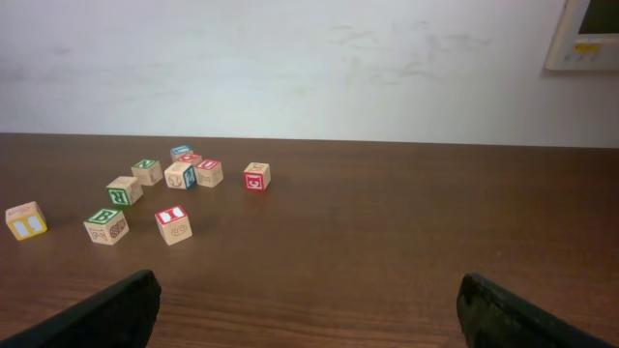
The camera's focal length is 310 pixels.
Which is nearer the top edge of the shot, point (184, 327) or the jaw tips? The jaw tips
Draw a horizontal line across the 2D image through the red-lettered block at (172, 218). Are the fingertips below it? Yes
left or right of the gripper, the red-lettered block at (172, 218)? Left
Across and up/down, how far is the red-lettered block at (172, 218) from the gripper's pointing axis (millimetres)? Left 156 millimetres, down 126 millimetres
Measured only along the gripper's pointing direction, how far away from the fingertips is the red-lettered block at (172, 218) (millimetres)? 232 millimetres
